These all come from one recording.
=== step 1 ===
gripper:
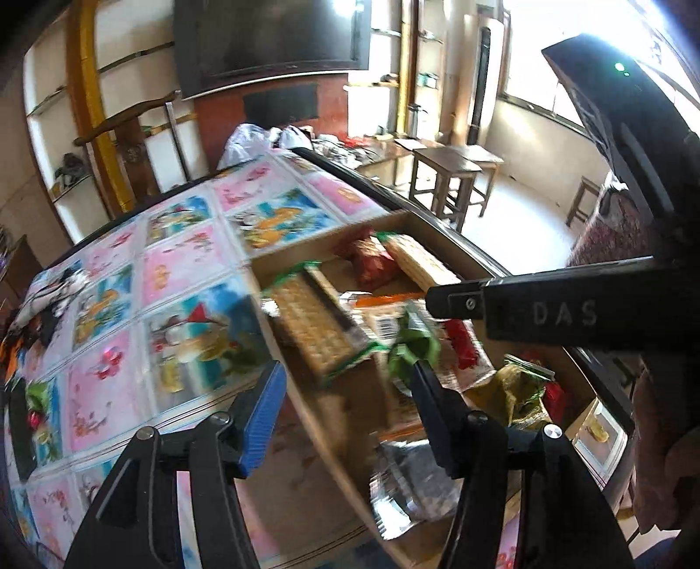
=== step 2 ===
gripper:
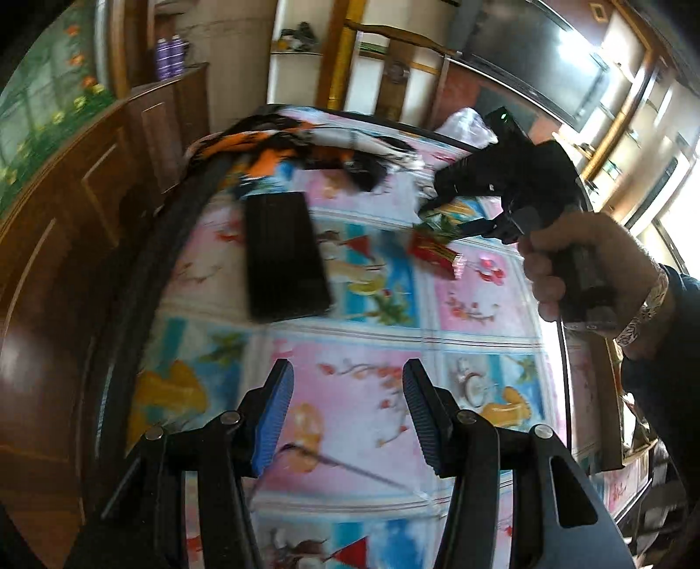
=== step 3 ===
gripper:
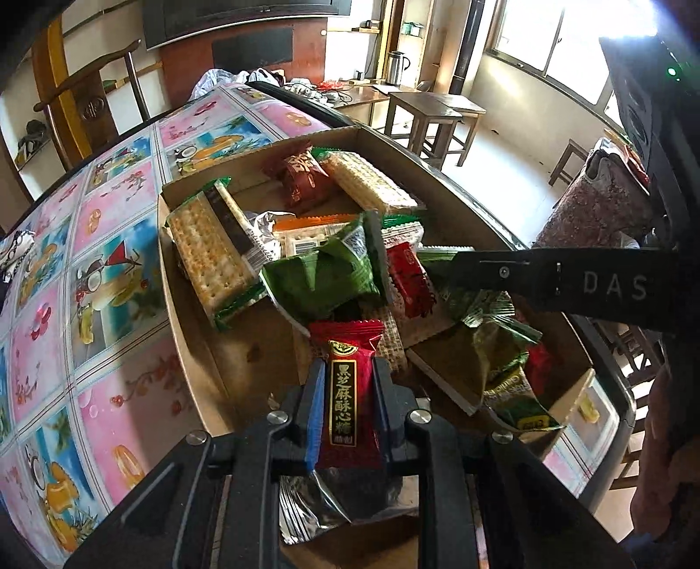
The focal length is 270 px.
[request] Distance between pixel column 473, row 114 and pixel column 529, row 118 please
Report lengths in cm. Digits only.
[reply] 129.3
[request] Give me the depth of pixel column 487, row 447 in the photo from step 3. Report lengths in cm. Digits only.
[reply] 6.2
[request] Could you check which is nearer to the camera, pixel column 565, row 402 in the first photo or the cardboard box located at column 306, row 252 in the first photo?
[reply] pixel column 565, row 402 in the first photo
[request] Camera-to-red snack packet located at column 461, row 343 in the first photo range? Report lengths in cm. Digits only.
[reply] 19.4
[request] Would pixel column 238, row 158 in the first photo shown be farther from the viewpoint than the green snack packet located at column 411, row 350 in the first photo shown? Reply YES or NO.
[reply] YES.
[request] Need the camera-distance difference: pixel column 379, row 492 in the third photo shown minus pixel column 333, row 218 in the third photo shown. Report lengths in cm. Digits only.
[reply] -9.0
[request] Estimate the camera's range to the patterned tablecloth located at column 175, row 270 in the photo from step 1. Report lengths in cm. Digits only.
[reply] 30.3
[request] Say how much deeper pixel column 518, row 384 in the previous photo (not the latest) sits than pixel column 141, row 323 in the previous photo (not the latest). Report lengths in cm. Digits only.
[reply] 4.4
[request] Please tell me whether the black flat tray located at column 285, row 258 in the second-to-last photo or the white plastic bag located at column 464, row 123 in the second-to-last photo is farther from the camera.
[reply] white plastic bag
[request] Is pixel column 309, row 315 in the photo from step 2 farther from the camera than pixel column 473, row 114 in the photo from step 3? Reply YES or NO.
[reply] NO.
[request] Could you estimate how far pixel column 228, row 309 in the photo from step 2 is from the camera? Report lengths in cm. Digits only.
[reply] 21.6
